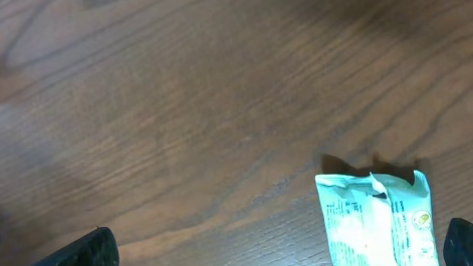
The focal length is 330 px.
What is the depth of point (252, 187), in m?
0.270
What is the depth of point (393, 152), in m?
0.242
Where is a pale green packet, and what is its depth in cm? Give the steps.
Position in the image: (378, 211)
Edge pixels: (331, 252), (433, 237)
Size in pixels = √((433 - 331)² + (252 - 237)²) = 103 px
Physical size ≈ 6.8 cm
Distance from the camera = focal length × physical size / size in pixels = 330 × 6.8 / 103 = 21.8 cm
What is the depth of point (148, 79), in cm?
29.9
